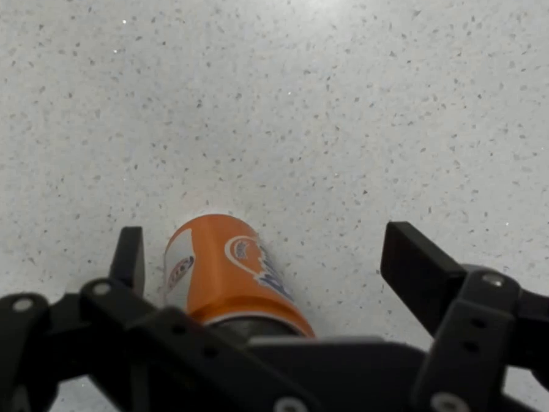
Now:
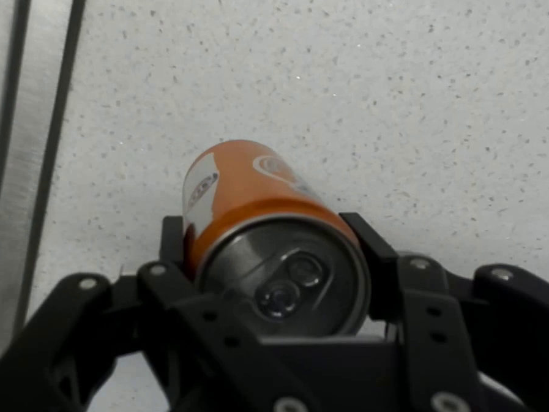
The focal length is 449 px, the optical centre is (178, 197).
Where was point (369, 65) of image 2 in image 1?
[137, 101]
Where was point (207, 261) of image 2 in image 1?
moved
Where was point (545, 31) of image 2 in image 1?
[315, 109]
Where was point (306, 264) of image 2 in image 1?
moved
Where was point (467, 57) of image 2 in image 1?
[238, 118]
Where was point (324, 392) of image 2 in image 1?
on the gripper
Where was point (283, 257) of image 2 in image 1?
moved
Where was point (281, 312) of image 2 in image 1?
moved
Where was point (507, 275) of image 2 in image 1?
on the gripper
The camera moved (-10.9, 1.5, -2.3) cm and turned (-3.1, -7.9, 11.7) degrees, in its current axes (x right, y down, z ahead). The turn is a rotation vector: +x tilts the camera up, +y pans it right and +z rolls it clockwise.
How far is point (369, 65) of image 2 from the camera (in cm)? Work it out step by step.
In image 1: (137, 101)
Lens distortion: small
Without the rotation = (137, 101) rotated by (3.1, 7.9, -11.7) degrees = (177, 80)
Shift in x = 177 - 369 = -192 px
Pixels from centre = 177 - 178 = -1 px
Depth = (focal length * move right - pixels from centre * move ahead) / shift = (449 * (-10.9) - (-1) * (-2.3)) / (-192) = (-4894.1 - 2.3) / (-192) = -4896.4 / (-192) = 25.5 cm
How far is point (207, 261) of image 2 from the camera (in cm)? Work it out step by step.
In image 1: it moved, so can't triangulate
Depth: about 13.5 cm
